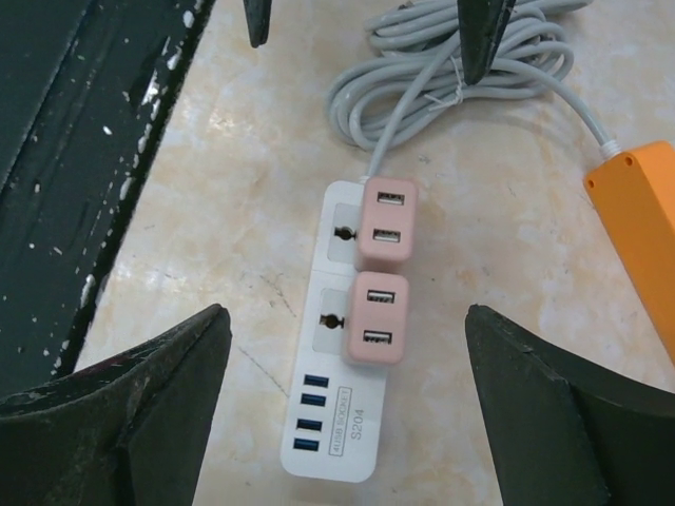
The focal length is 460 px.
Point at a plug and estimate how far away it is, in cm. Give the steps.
Location: (380, 290)
Opposite edges: (372, 363), (380, 274)
Size in the image = √((380 − 372)² + (363 − 274)²) = 89 px
Actual size ≈ 3.9 cm
Distance = focal length × actual size / size in the image = 460 × 3.9 / 89 = 20.2 cm
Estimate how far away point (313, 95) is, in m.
0.307
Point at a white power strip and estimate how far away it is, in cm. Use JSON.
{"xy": [335, 400], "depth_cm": 23.4}
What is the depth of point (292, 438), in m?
0.227
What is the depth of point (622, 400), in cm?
7.5
